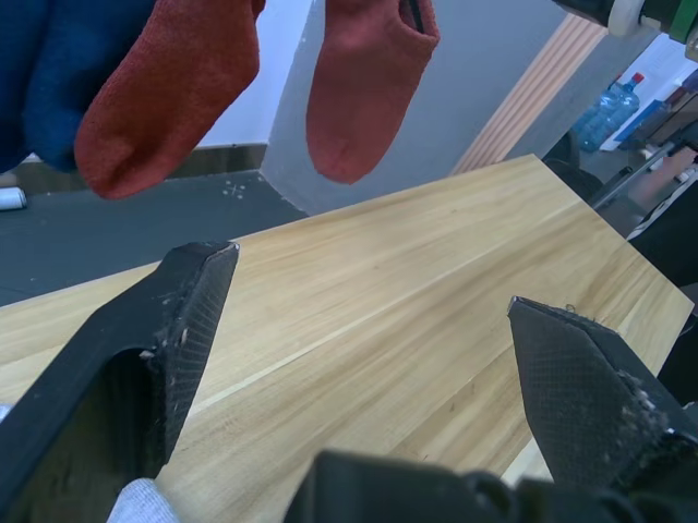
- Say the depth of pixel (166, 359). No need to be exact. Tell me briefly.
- Maybe 61 mm.
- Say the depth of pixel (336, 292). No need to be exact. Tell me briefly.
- Maybe 333 mm.
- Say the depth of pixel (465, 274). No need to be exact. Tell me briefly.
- Maybe 384 mm.
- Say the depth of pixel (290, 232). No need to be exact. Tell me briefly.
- Maybe 363 mm.
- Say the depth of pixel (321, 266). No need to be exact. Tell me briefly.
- Maybe 347 mm.
